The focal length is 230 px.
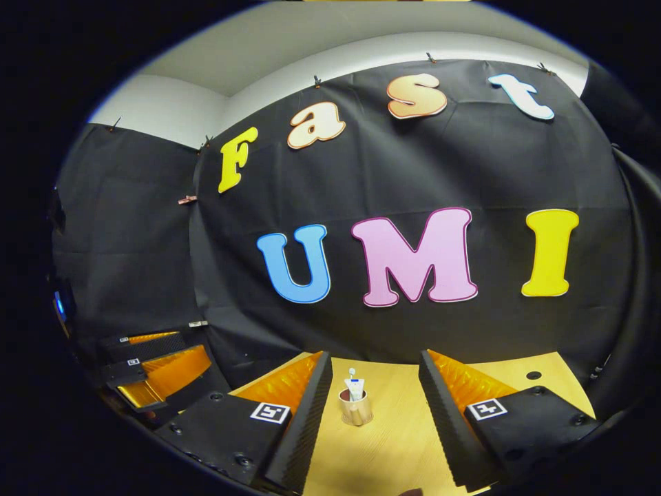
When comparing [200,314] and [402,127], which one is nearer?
[402,127]

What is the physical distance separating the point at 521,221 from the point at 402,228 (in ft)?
1.200

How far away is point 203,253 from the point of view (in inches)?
41.03

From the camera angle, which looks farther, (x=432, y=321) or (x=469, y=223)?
(x=432, y=321)

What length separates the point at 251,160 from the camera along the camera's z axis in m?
0.890

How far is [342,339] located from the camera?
2.739ft

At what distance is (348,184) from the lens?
0.699 meters

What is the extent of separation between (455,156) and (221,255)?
111.6 centimetres

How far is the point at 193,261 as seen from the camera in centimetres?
101.7

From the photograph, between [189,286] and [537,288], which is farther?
[189,286]

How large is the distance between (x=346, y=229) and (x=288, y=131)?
1.778 ft

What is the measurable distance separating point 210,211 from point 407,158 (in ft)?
3.314

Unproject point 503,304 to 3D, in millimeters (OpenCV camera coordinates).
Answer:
(510, 193, 490)

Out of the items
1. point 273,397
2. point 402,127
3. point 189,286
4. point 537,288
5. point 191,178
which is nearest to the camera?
point 273,397

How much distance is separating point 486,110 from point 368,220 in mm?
596

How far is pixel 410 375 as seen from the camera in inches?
25.06

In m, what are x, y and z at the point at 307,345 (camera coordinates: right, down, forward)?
(-0.123, 0.504, 0.926)

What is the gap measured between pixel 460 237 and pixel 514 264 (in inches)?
7.58

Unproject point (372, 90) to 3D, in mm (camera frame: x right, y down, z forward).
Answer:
(117, -674, 619)

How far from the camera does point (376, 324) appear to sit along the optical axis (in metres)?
0.724

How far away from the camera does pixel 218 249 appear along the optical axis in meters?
1.045

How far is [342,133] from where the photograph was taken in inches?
27.24

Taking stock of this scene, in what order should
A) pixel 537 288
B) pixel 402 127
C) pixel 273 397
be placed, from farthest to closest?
pixel 402 127
pixel 537 288
pixel 273 397
